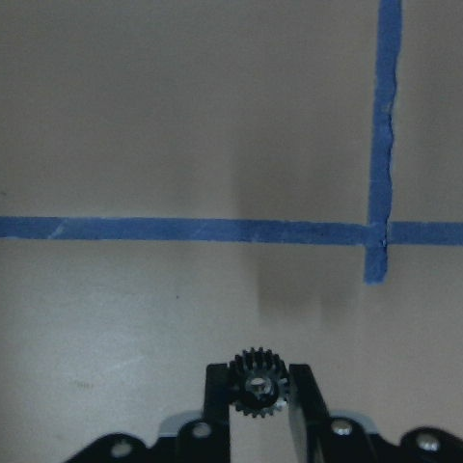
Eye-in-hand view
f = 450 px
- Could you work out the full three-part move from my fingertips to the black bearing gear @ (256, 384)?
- left: 0.1 centimeters; up: 0.4 centimeters; back: 0.2 centimeters
